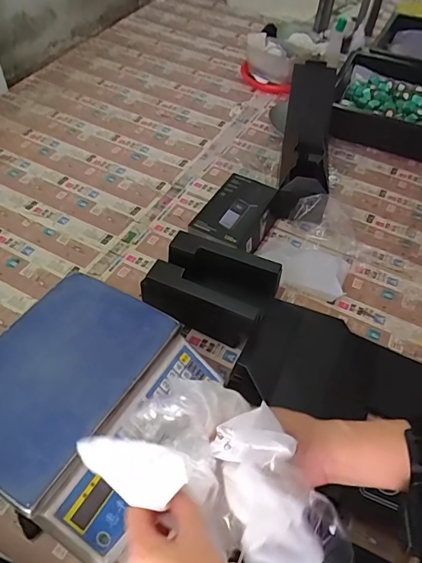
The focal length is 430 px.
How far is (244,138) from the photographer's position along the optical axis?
1.12 meters

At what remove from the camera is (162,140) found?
1097mm

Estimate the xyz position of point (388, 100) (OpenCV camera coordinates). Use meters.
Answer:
(0.480, -0.490, 1.161)

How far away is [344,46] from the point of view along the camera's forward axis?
4.667 feet

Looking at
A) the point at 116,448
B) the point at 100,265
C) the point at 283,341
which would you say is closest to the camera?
the point at 116,448

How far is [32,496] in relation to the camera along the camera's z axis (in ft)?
1.44

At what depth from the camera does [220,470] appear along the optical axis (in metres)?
0.35

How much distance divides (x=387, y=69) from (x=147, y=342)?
3.582 feet

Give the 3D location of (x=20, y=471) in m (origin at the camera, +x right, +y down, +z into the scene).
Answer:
(-0.201, 0.200, 0.451)

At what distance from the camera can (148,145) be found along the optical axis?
107.6cm

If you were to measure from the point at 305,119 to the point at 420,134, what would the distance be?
270 millimetres

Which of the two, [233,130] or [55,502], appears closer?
[55,502]

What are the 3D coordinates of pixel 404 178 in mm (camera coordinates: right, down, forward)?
(464, -245, 1025)

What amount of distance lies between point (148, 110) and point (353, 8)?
3.880 feet

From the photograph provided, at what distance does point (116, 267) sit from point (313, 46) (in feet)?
3.31

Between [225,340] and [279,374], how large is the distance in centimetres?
10.3

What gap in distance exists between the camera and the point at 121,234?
86.3 cm

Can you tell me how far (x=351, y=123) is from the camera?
1.04 metres

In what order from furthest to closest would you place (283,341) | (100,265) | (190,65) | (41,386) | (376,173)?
(190,65)
(376,173)
(100,265)
(283,341)
(41,386)

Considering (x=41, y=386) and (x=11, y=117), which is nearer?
(x=41, y=386)

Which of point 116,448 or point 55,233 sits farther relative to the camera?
point 55,233

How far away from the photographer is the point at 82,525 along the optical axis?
0.47 meters

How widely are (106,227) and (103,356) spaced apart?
39.7cm
